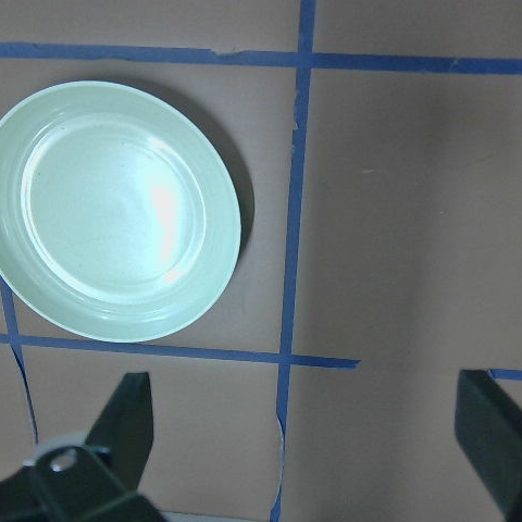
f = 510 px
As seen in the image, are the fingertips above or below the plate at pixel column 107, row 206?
below
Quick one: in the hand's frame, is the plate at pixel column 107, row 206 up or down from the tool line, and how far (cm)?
up 3.1
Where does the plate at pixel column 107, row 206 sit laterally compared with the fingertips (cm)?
left 13.8
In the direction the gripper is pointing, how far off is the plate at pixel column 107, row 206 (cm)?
23.8
